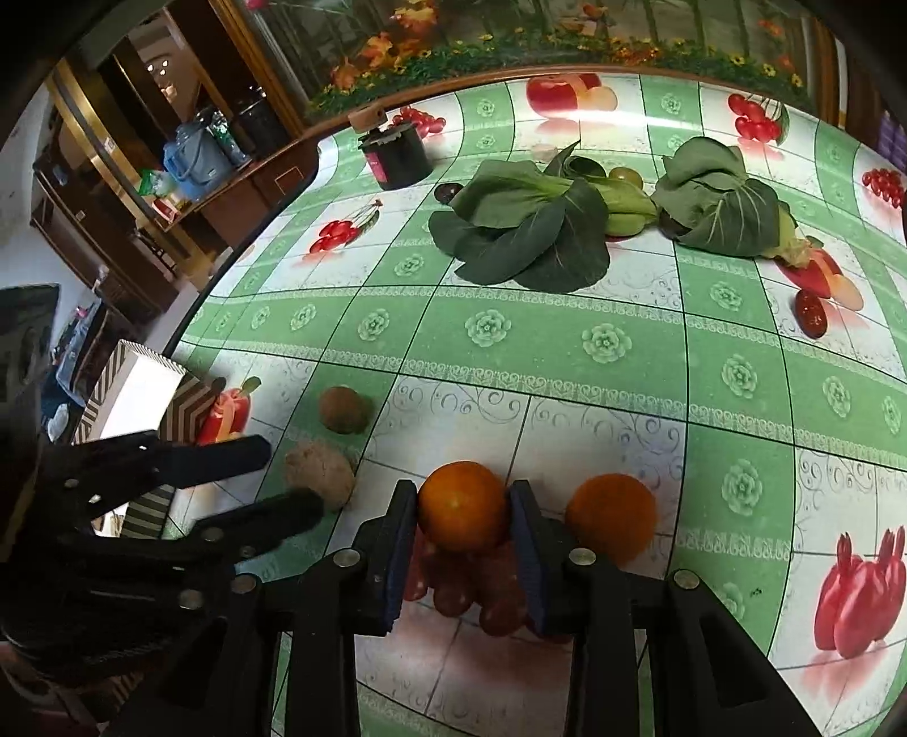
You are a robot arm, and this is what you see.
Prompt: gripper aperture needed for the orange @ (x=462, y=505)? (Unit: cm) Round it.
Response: 3 cm

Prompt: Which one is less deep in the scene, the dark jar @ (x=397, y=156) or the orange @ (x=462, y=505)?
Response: the orange

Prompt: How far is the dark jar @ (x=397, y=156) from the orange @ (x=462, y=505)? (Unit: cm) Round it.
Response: 31 cm

